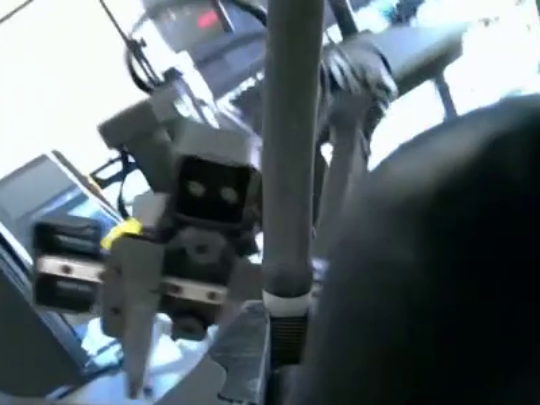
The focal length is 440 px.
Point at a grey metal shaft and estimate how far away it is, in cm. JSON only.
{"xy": [290, 161], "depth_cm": 9.0}
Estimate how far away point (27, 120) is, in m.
2.306
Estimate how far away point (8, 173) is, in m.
2.176
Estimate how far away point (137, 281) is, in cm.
22.6
